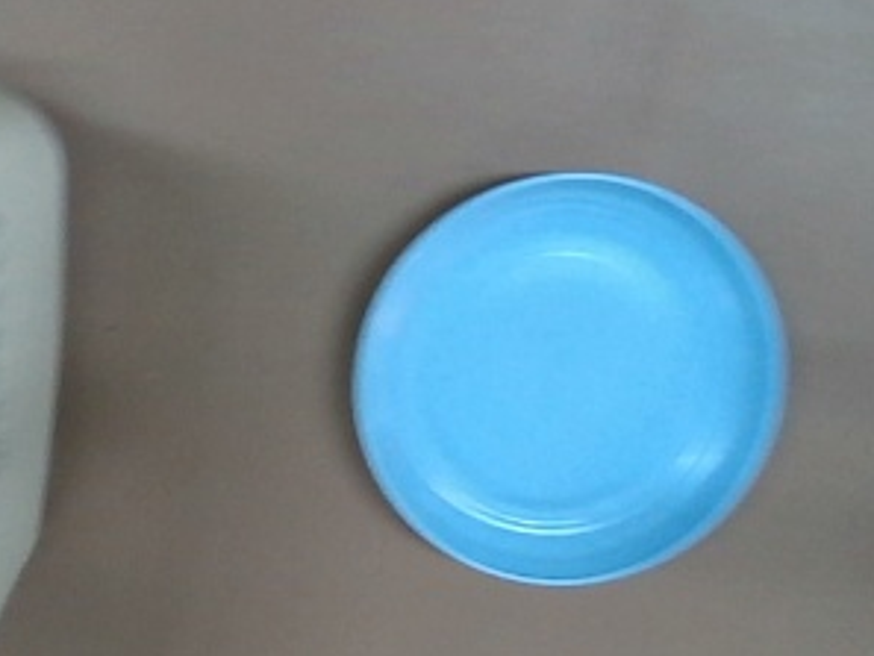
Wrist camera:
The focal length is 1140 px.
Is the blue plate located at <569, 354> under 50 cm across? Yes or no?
yes

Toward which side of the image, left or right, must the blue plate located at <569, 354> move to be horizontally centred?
left

